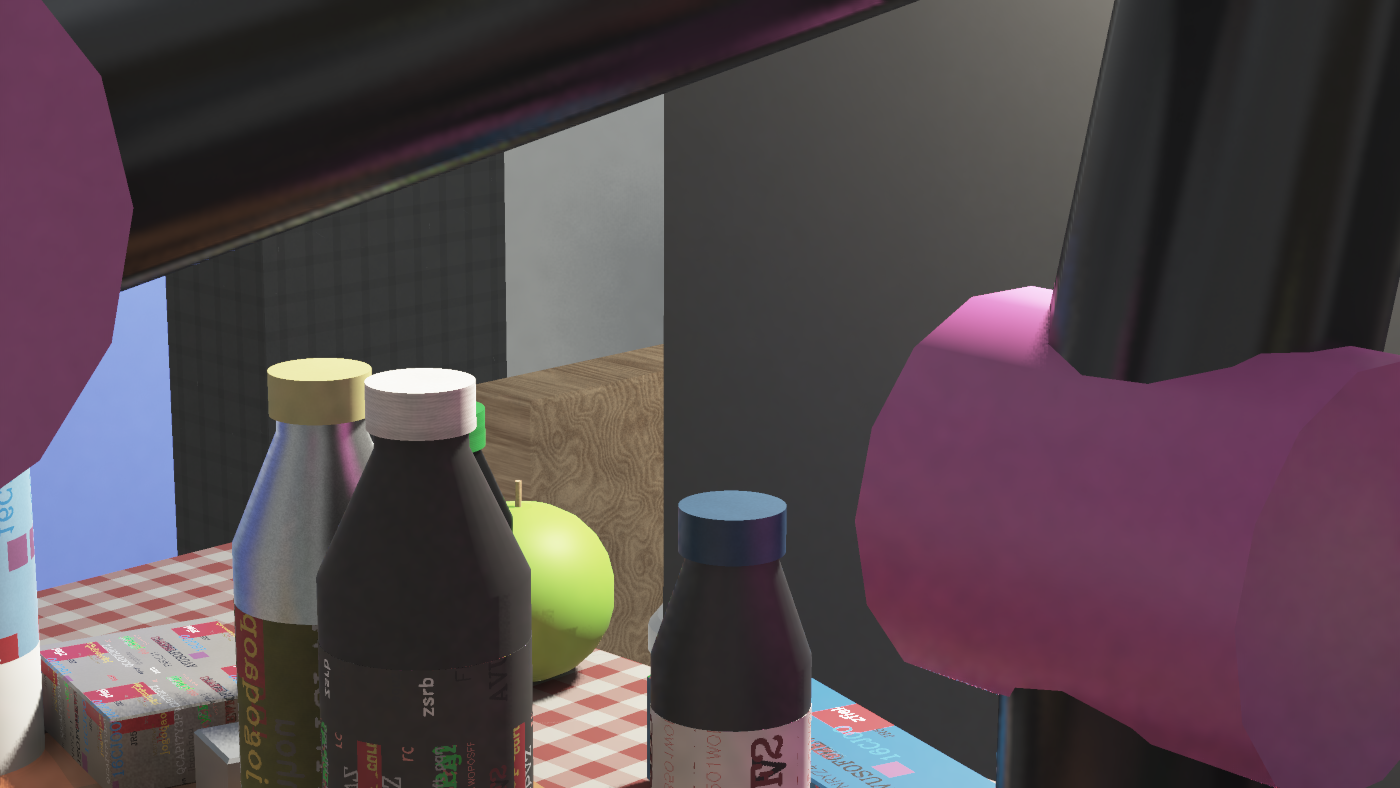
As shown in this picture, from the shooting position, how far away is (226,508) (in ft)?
10.073

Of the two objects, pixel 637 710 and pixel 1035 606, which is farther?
pixel 637 710

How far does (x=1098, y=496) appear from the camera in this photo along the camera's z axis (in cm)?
60.3

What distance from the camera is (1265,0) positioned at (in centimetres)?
60.6

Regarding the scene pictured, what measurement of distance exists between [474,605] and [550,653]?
0.937ft

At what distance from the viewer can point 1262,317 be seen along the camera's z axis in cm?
60.8

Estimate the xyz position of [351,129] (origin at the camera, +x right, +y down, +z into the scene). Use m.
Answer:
(-0.065, -0.049, 0.482)

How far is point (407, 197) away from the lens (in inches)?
121.15

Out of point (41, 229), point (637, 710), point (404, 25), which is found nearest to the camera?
point (41, 229)

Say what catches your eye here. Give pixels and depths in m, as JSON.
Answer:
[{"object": "bottle", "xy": [731, 654], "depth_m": 0.707}]

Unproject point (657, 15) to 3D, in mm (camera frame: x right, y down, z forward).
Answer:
(-8, -74, 511)

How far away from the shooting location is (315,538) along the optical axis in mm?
742

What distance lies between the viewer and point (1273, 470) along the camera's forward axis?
1.892 ft

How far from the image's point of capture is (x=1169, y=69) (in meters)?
0.617

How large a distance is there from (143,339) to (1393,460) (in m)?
0.751

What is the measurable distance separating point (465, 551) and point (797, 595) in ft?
2.175

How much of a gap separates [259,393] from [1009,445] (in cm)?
243.1

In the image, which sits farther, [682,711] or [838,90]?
[838,90]
